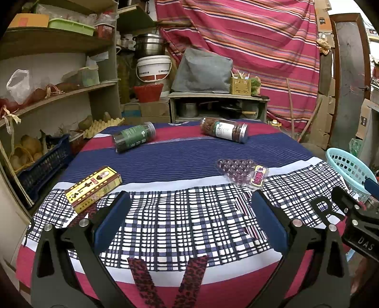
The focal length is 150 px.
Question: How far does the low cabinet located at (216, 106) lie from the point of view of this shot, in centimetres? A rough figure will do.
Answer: 120 centimetres, roughly.

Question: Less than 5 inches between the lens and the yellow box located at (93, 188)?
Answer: no

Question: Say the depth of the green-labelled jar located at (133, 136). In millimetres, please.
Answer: The green-labelled jar located at (133, 136) sits about 400 millimetres away.

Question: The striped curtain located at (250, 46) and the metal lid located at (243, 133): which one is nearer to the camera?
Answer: The metal lid is nearer the lens.

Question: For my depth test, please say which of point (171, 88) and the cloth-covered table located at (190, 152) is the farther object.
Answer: Point (171, 88) is further.

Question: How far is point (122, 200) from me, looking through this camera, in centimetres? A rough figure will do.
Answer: 9 centimetres, roughly.

